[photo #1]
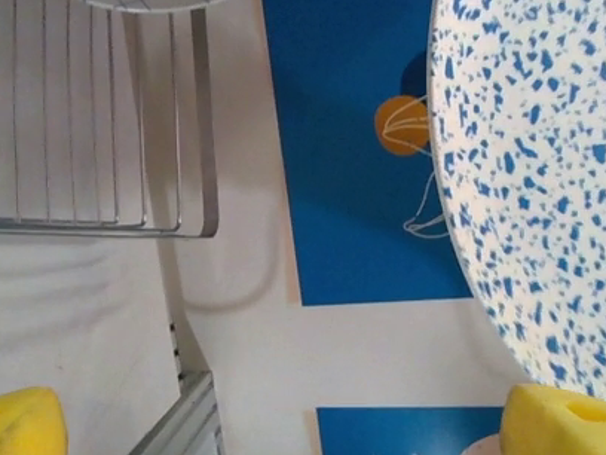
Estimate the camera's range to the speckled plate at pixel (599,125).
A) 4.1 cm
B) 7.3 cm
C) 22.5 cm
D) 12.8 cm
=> C
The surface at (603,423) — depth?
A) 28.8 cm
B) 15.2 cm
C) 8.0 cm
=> C
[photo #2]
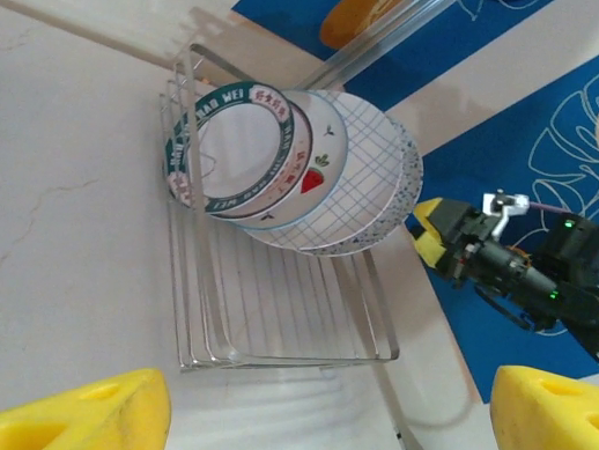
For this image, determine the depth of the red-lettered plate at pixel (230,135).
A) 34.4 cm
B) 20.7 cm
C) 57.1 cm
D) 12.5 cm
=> C
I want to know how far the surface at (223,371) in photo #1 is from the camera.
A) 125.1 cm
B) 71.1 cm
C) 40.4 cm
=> B
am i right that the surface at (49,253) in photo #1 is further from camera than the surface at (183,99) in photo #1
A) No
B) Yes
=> A
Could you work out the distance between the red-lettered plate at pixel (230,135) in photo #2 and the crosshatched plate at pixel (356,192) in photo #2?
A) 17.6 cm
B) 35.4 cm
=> A
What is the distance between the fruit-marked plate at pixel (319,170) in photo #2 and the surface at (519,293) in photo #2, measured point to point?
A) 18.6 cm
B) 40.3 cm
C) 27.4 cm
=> C
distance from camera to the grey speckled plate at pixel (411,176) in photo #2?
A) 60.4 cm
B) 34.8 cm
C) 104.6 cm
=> A
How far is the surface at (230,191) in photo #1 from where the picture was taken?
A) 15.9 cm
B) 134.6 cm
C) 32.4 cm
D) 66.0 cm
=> D
